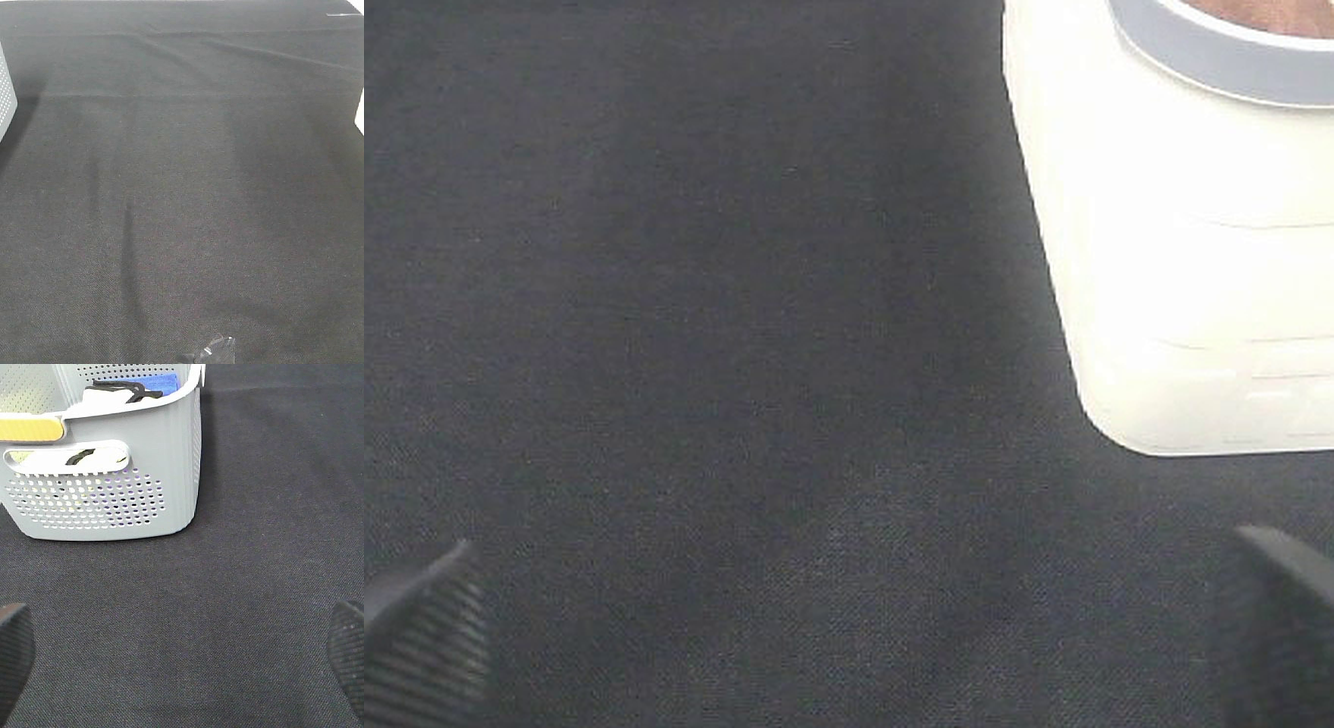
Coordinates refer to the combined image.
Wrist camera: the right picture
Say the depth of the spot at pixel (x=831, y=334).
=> 471 millimetres
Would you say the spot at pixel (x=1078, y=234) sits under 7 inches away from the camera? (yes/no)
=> no
